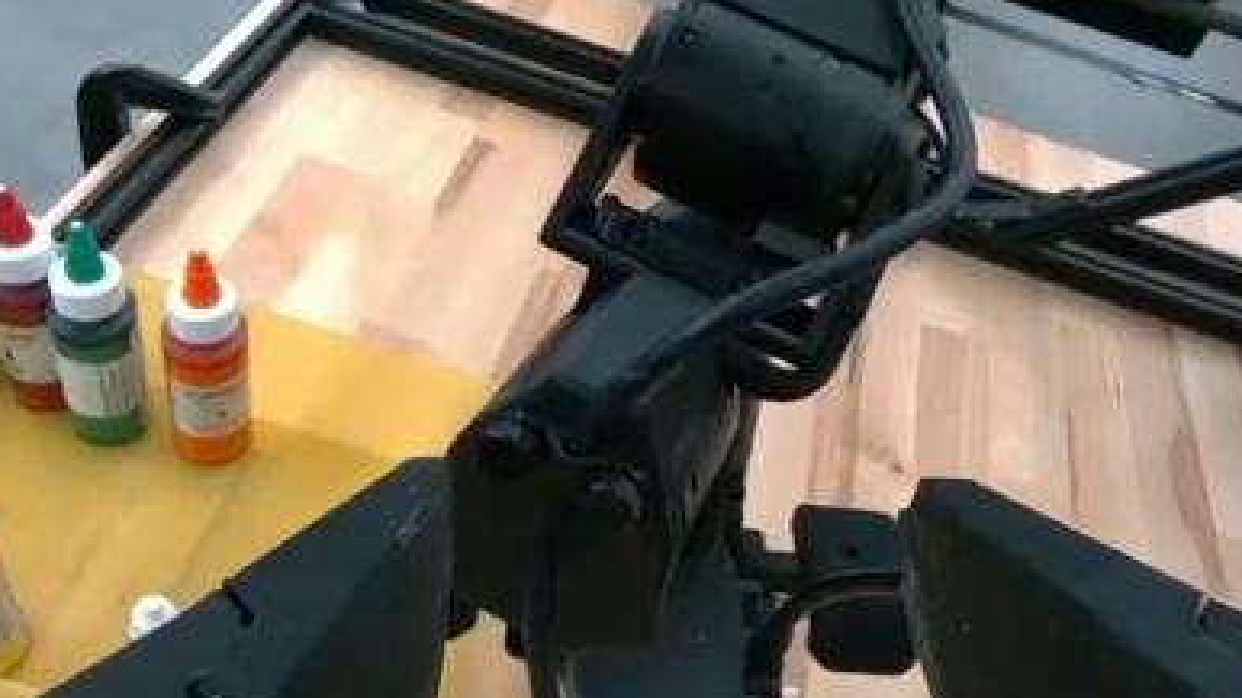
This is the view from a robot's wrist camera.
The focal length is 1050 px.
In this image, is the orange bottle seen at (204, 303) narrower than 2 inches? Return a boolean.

true

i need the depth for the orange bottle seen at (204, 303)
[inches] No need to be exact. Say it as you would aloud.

sixteen inches

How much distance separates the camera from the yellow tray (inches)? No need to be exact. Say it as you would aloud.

eighteen inches

